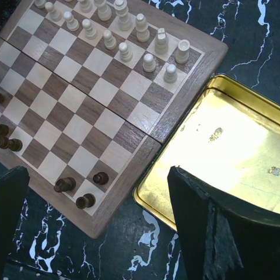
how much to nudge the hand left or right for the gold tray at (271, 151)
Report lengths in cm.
19.9 cm right

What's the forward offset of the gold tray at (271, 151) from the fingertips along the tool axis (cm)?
~9.7 cm

